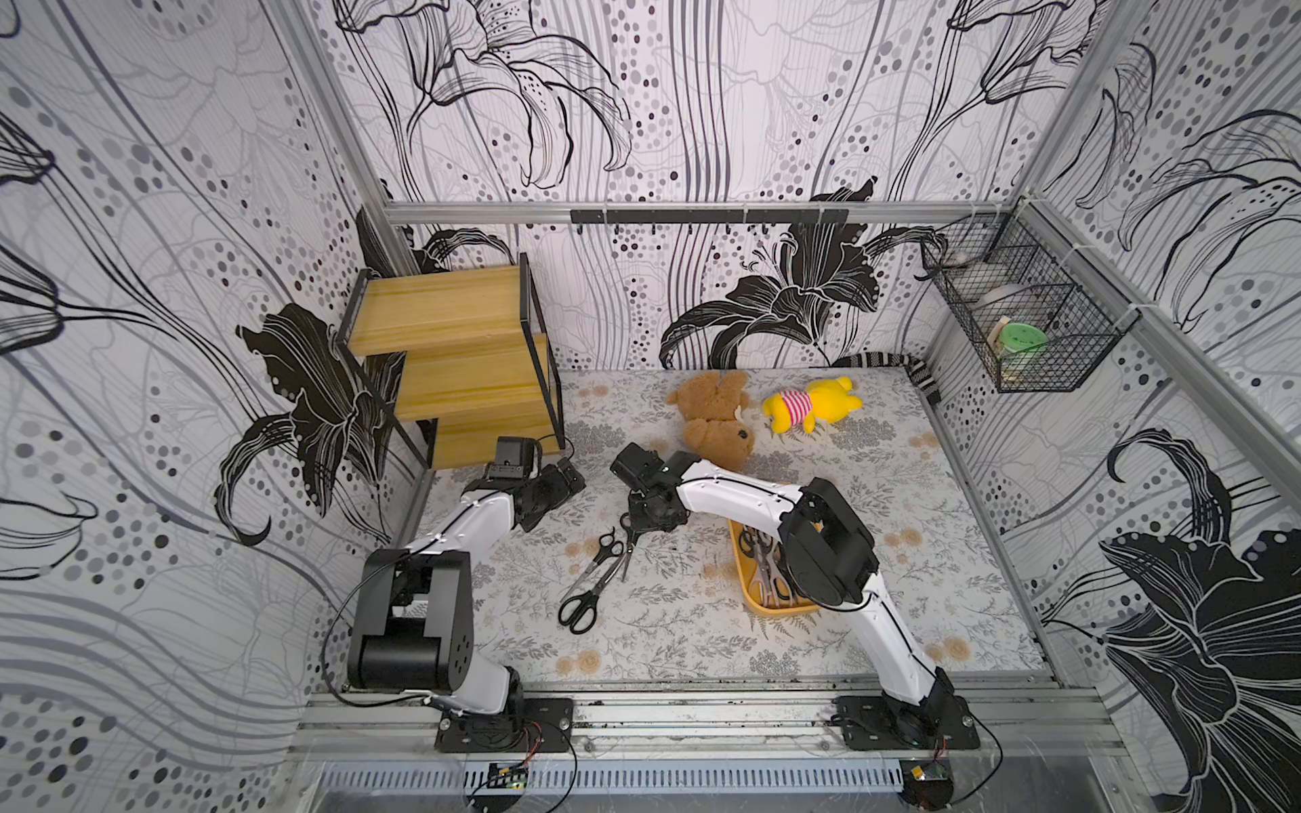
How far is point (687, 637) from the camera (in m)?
0.838
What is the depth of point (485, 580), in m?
0.908
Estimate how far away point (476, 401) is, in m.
0.961
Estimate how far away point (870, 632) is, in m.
0.602
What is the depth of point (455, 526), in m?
0.549
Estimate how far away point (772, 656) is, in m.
0.818
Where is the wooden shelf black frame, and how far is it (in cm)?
(478, 384), 98.8 cm
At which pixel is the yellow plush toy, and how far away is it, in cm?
(783, 410), 107.3 cm
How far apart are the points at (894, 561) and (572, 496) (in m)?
0.604
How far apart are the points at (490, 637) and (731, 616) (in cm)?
41.4
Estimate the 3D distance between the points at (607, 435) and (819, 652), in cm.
59.8
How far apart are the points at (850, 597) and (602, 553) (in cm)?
49.1
